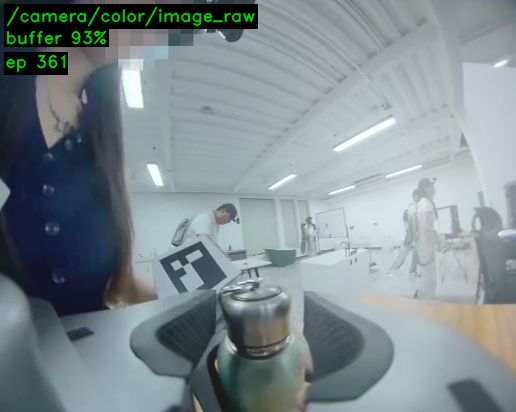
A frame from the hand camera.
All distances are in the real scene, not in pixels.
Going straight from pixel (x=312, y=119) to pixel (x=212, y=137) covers 1.77 m.
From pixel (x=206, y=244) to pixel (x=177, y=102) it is 2.42 m.
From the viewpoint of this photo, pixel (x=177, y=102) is 1.75 m away.
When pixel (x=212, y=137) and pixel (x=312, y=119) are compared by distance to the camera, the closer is pixel (x=312, y=119).
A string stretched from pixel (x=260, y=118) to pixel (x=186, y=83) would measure 1.26 m.
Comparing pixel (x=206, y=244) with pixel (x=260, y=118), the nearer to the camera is pixel (x=206, y=244).
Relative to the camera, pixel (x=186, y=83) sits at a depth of 1.50 m.
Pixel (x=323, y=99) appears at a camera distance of 1.93 m.
